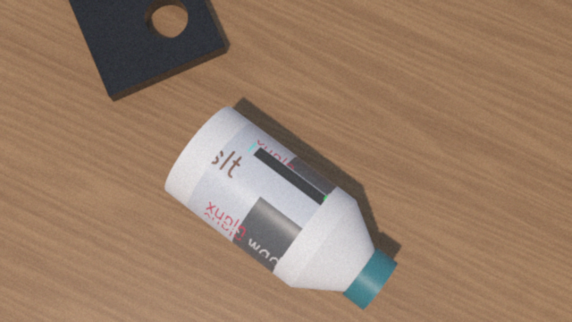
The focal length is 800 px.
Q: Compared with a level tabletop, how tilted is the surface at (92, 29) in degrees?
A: 0 degrees
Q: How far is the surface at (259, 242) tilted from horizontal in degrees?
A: 47 degrees
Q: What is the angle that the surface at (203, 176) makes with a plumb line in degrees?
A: 66 degrees
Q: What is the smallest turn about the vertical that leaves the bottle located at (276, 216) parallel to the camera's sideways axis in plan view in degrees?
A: 37 degrees
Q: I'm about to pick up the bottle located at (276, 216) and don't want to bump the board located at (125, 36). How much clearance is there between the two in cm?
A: 3.9 cm
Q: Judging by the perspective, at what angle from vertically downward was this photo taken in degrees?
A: 10 degrees
